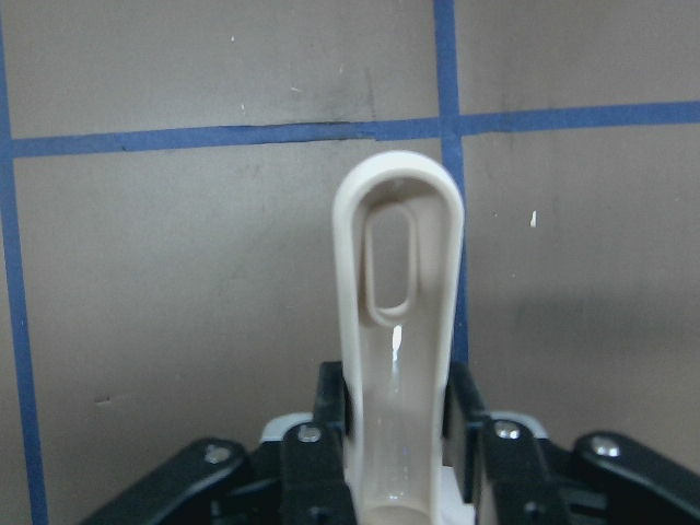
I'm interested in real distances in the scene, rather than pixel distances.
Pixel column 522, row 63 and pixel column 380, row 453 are 19.3 cm apart.
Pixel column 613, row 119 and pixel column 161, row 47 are 23.0 cm apart.
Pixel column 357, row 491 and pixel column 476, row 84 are 19.3 cm apart.
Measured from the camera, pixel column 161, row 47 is 26.3 cm away.
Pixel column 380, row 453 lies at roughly 16.8 cm from the camera.
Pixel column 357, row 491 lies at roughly 16.0 cm from the camera.
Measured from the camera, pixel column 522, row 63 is 25.0 cm away.
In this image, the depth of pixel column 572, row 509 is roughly 7.7 cm.
